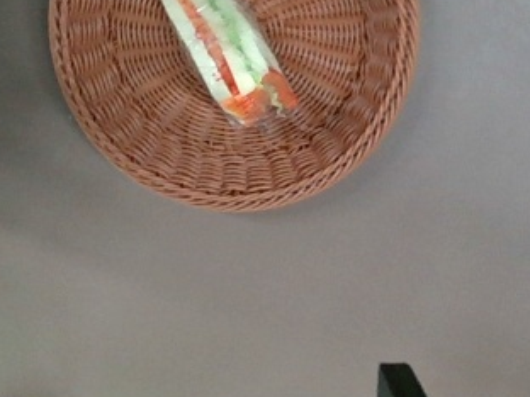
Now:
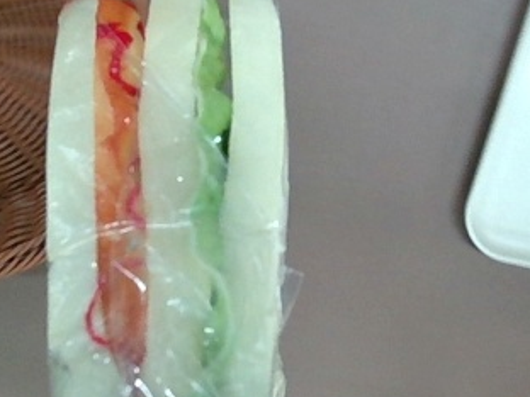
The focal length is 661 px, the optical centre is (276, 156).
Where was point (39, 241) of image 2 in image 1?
[279, 192]
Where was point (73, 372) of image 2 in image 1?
moved
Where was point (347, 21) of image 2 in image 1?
[514, 96]
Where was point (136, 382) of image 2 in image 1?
moved
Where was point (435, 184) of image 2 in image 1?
out of view
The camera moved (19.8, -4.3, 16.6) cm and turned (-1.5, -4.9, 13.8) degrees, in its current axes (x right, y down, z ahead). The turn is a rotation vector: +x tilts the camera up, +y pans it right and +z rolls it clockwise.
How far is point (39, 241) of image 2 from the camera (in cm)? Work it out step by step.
Match in image 1: (279, 192)
Lens distortion: small
Without the rotation = (279, 192) rotated by (1.5, 4.9, -13.8) degrees = (342, 166)
Disparity in x = 342 - 39 = 303 px
Pixels from centre = 342 - 276 = 66 px
Depth = (focal length × move right - pixels from centre × move ahead) / disparity = (661 × 19.8 - 66 × 16.6) / 303 = (13087.8 - 1095.6) / 303 = 11992.2 / 303 = 39.6 cm
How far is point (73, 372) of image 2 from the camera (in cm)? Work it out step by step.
Match in image 1: it moved, so can't triangulate
Depth ≈ 10.5 cm
